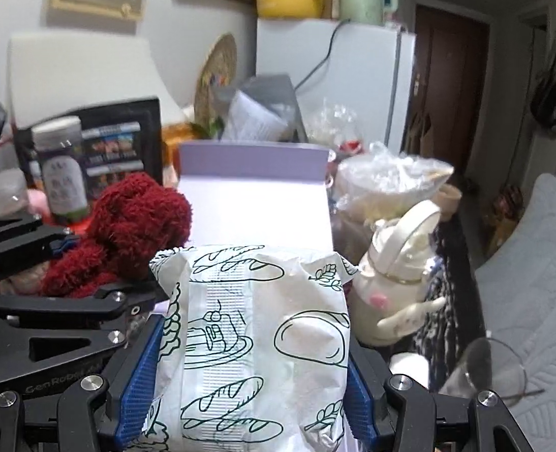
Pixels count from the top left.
Of the two, the surface at (438, 134) and the surface at (252, 44), the farther is the surface at (438, 134).
Seen from the camera, the surface at (36, 143) lies at a depth of 25.4cm.
The estimated depth of the surface at (468, 381) from the camera is 23.0cm.
From the viewpoint of this photo, the surface at (397, 186) is 42.2cm away.
